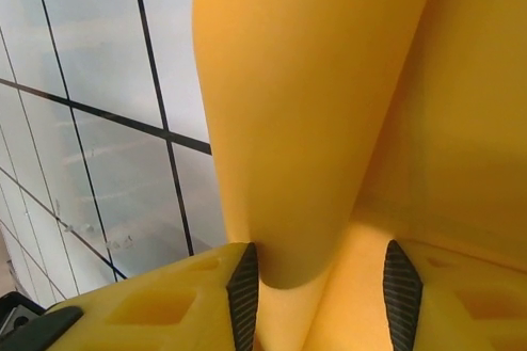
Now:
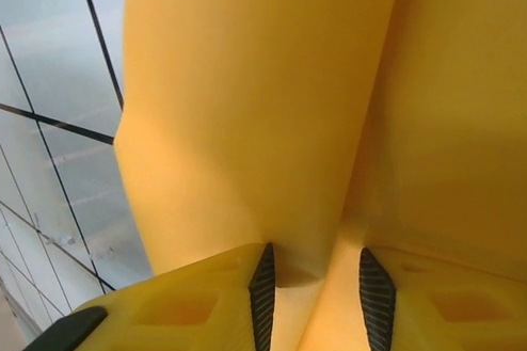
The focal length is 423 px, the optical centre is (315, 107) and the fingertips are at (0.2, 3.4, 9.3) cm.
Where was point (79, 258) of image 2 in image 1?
[95, 247]
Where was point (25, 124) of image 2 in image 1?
[60, 115]
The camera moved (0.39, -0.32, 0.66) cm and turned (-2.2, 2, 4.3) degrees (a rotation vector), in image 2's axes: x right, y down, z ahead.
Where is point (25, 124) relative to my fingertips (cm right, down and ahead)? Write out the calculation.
Match in image 1: (60, 115)
Lens distortion: small, but the parallax is too slight for a reliable depth
Depth ≈ 22.4 cm
Right of the camera ≈ -15.6 cm
Down from the camera ≈ 0.9 cm
Offset = (right, down, depth) - fingertips = (-15.6, 0.9, 22.4) - (0.2, 3.4, 9.3) = (-15.8, -2.5, 13.1) cm
Between the fingers? no
